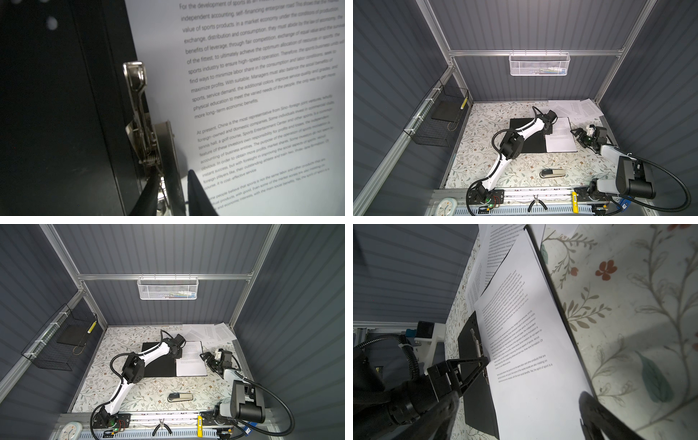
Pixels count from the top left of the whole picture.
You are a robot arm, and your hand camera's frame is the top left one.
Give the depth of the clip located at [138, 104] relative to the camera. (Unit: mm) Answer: The camera is 84 mm from the clip located at [138, 104].
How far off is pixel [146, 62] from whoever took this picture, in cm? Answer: Roughly 8.2 cm from the viewpoint.
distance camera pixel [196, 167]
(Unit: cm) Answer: Roughly 10.3 cm.
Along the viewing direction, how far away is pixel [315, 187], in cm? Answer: I'd estimate 13.2 cm.
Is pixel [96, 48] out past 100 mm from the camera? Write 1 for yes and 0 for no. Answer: 0
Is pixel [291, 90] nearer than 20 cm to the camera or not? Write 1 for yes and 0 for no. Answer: 1
